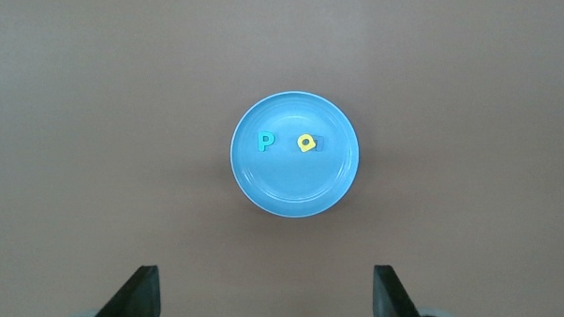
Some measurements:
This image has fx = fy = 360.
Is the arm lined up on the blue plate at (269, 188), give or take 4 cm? no
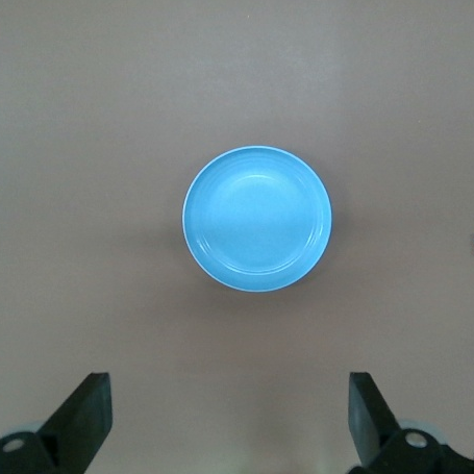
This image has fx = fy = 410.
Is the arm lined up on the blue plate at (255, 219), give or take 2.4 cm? no
